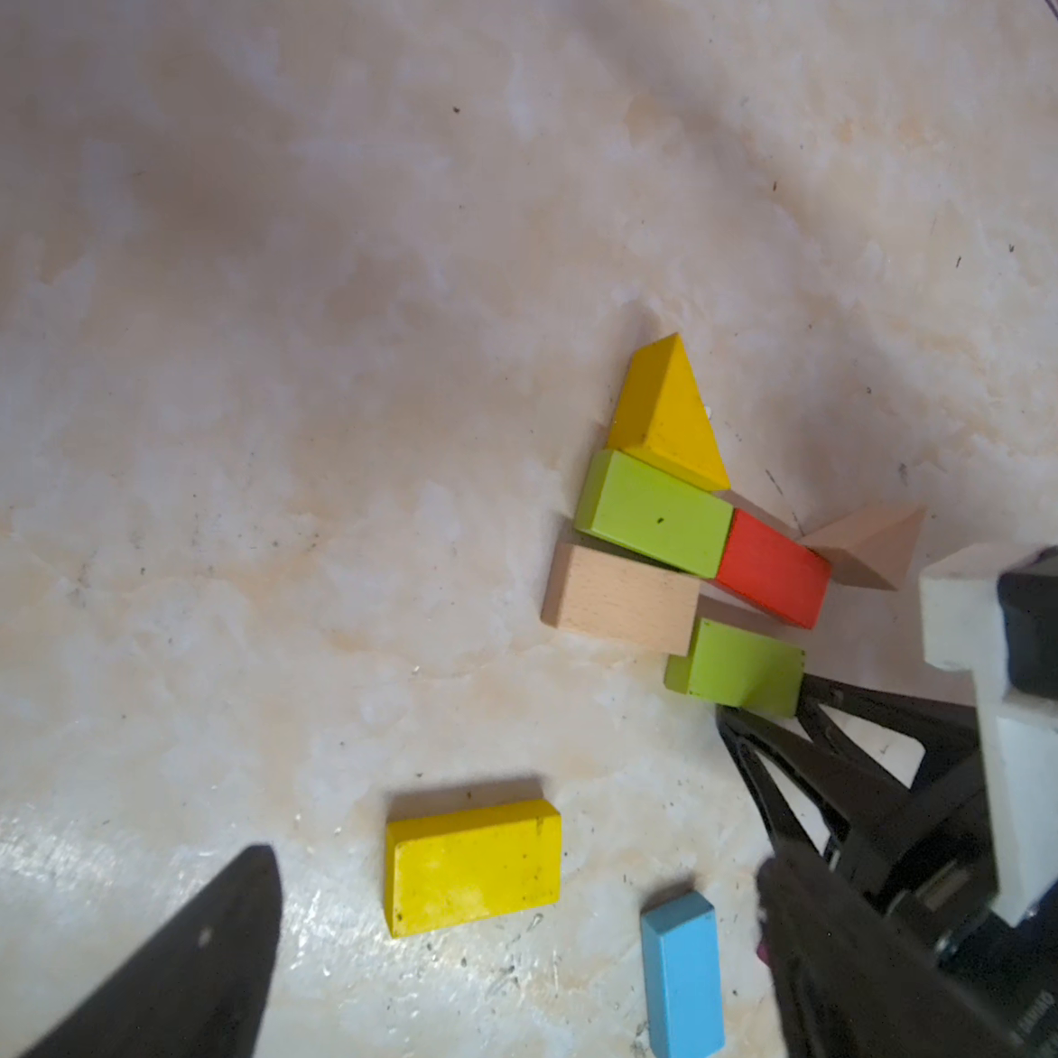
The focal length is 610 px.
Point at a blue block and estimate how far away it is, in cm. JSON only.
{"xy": [680, 981], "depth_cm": 24.1}
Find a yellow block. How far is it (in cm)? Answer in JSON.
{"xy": [477, 864], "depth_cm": 20.5}
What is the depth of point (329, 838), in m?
0.200
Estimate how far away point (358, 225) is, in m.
0.198
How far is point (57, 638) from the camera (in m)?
0.169
